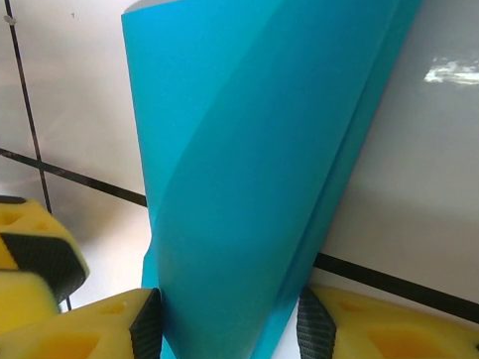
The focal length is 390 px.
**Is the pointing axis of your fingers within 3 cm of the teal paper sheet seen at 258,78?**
No

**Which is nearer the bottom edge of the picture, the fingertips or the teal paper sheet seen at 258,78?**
The fingertips

